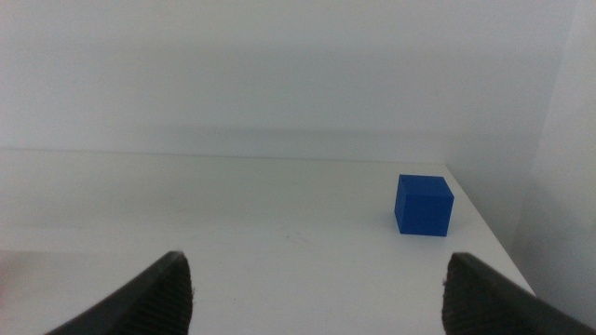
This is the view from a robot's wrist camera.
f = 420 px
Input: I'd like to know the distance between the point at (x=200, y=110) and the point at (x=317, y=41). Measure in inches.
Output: My estimate is 8.2 inches.
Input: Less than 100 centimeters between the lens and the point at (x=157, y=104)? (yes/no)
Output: yes
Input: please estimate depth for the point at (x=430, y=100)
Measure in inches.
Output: I'd say 25.7 inches.
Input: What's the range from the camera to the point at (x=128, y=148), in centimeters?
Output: The camera is 69.0 centimeters from the point at (x=128, y=148).
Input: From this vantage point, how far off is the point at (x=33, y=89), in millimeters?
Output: Its depth is about 652 millimeters.
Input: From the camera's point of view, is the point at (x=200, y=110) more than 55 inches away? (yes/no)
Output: no
